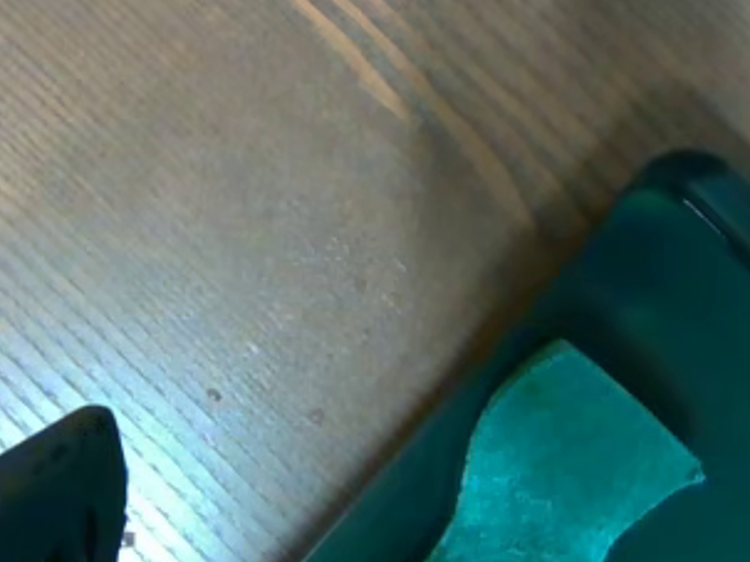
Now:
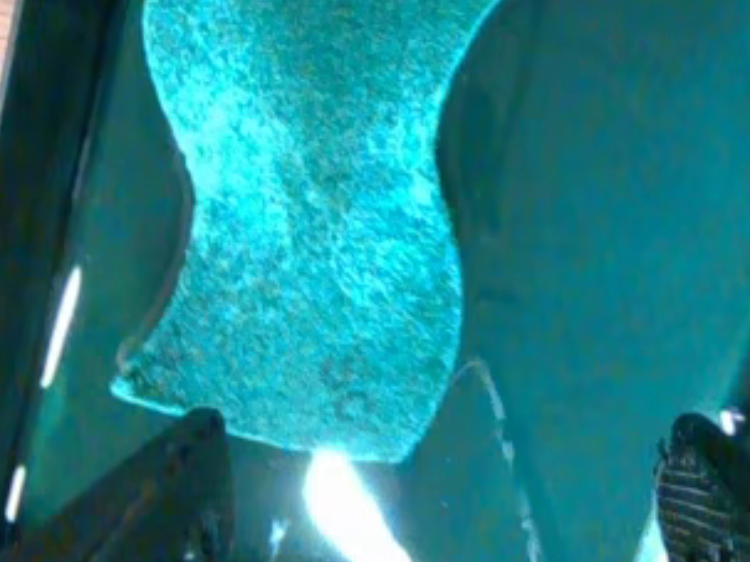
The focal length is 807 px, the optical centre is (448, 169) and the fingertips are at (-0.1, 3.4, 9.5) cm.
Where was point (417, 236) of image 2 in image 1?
out of view
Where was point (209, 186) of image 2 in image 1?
[472, 517]
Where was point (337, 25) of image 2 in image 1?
[603, 462]
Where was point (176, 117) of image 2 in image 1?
[475, 465]
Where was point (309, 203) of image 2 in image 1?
[543, 560]
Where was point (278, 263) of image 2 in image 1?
out of view
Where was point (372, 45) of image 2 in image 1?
[614, 481]
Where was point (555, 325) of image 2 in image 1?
out of view
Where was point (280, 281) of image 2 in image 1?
out of view
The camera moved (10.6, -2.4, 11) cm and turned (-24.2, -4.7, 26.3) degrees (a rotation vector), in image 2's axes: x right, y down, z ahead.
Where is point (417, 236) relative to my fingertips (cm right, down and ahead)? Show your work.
Same point in image 1: out of view, so can't triangulate
Depth by eye ≈ 17.6 cm
Right of the camera = (x - centre x) * depth / focal length = (417 - 448) * 17.6 / 807 = -0.7 cm
Down from the camera = (y - centre y) * depth / focal length = (236 - 169) * 17.6 / 807 = 1.5 cm
Offset = (right, down, depth) - fingertips = (-0.7, 1.5, 17.6) - (-0.1, 3.4, 9.5) = (-0.6, -1.9, 8.1) cm
Between the fingers? no
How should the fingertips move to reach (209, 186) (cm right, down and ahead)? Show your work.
Same point in image 1: (472, 517)
Lens distortion: small
Corrected for the turn = (472, 517) rotated by (24.2, 4.7, -26.3) degrees = (601, 112)
Parallax in x = 601 - 209 = 392 px
Pixels from centre = 601 - 448 = 153 px
Depth = (focal length * move right - pixels from centre * move ahead) / parallax = (807 * 10.6 - 153 * 11) / 392 = (8554.2 - 1683) / 392 = 6871.2 / 392 = 17.5 cm
Right of the camera = (x - centre x) * depth / focal length = (209 - 448) * 17.5 / 807 = -5.2 cm
Down from the camera = (y - centre y) * depth / focal length = (186 - 169) * 17.5 / 807 = 0.4 cm
Offset = (right, down, depth) - fingertips = (-5.2, 0.4, 17.5) - (-0.1, 3.4, 9.5) = (-5.1, -3.0, 8.0) cm
Between the fingers? no
